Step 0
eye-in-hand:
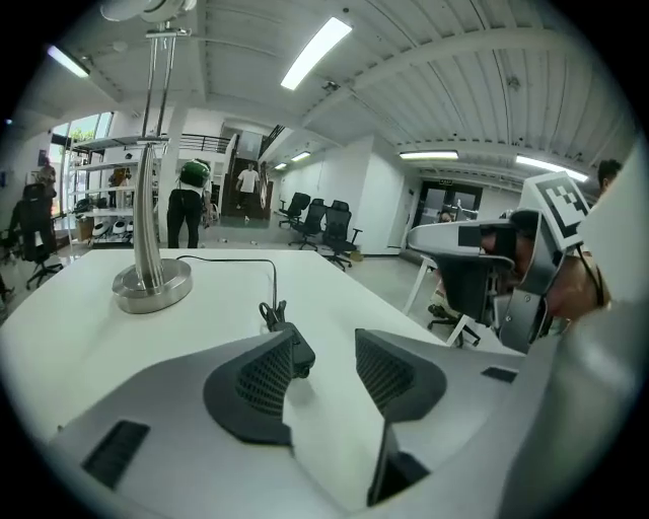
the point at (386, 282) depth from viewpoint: 2.51 metres
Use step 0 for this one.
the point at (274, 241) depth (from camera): 3.36 metres
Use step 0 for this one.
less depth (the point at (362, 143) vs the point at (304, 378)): the point at (304, 378)
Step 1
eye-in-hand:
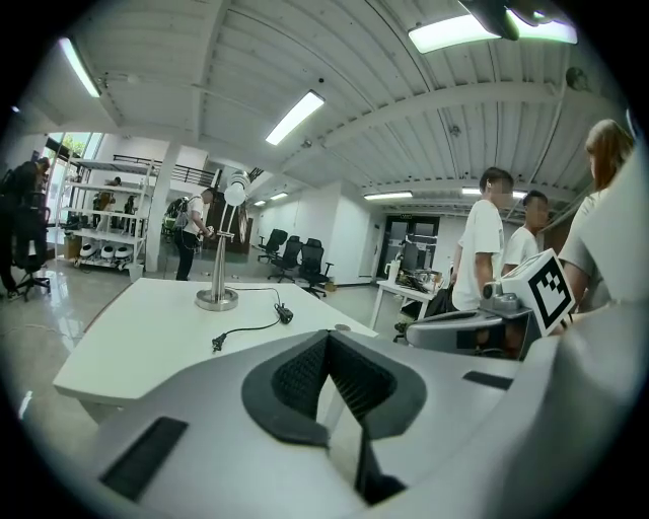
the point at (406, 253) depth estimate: 1.74 metres
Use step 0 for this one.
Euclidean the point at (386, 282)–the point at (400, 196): 2.53 metres
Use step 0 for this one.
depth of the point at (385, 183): 3.22 metres
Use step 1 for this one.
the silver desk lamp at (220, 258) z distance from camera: 0.45 metres
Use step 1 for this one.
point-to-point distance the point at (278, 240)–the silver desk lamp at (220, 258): 4.32 metres
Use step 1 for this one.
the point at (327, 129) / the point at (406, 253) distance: 2.21 metres
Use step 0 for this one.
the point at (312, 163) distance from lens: 4.42 metres
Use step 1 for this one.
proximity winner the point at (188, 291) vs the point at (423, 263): the point at (188, 291)
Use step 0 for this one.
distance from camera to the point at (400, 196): 3.64 metres
